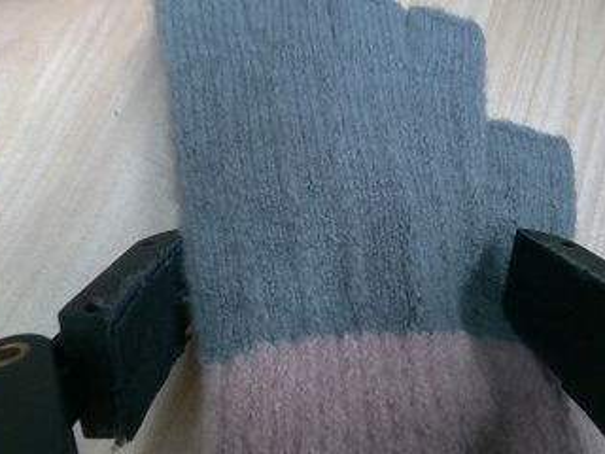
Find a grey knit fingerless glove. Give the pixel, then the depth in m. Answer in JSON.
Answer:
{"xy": [329, 190], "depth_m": 0.090}

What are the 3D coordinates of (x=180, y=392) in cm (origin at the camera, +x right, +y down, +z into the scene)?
(-2.9, 3.9, 9.7)

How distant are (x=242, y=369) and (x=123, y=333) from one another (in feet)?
0.086

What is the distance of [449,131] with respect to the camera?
0.328 ft

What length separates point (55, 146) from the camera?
11.3 centimetres

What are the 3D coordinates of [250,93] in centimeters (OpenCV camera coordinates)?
(-1.2, -3.1, 9.4)

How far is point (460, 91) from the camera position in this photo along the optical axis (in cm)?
10.6

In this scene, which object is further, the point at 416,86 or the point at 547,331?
the point at 416,86

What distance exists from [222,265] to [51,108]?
0.074 meters

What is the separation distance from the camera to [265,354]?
8.2 cm

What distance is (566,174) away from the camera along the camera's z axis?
11.7cm

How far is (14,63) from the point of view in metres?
0.118

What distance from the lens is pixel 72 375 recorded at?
6.2 centimetres

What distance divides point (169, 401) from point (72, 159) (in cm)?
6.9

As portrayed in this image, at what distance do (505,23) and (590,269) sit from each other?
0.109 metres

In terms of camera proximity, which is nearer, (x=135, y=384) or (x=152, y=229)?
(x=135, y=384)

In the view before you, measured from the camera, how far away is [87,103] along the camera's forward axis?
0.386 ft

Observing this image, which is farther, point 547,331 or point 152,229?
point 152,229
